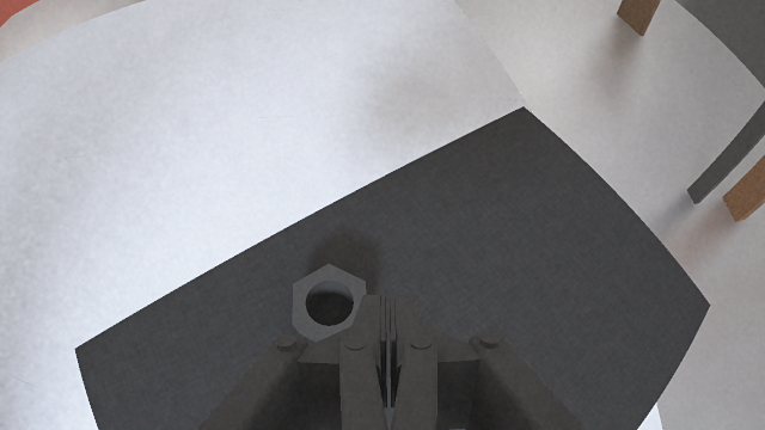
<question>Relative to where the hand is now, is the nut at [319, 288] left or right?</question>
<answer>I'd say left.</answer>
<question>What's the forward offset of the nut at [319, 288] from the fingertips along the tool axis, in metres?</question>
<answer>0.085 metres along the approach axis.</answer>
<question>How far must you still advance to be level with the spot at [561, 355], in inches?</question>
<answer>The spot at [561, 355]: 2.6 inches.</answer>
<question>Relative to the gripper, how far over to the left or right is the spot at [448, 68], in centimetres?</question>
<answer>It's 6.1 centimetres to the right.</answer>
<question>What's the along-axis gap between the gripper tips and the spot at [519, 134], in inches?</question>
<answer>8.0 inches forward.</answer>
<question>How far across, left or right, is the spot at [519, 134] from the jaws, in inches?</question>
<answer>4.4 inches to the right, roughly.</answer>
